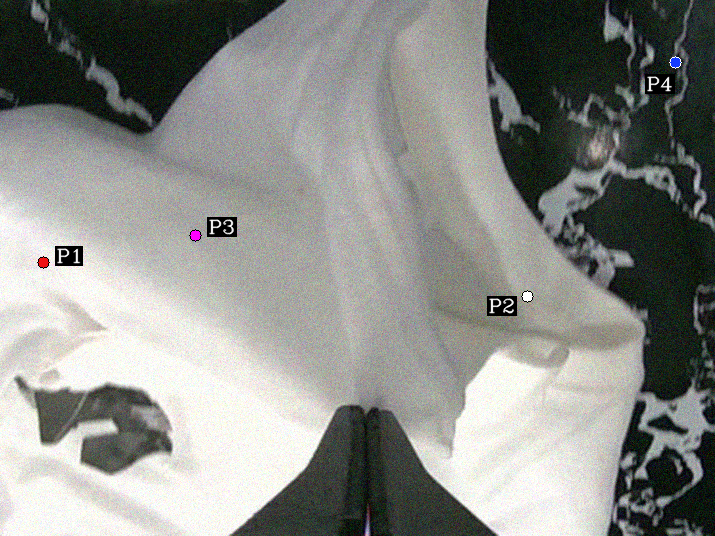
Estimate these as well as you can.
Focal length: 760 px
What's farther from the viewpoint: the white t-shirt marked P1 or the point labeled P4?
white t-shirt marked P1
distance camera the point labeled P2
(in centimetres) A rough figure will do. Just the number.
27
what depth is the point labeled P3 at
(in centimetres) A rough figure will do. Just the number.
23
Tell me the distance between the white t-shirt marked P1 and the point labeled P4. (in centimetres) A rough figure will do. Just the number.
21
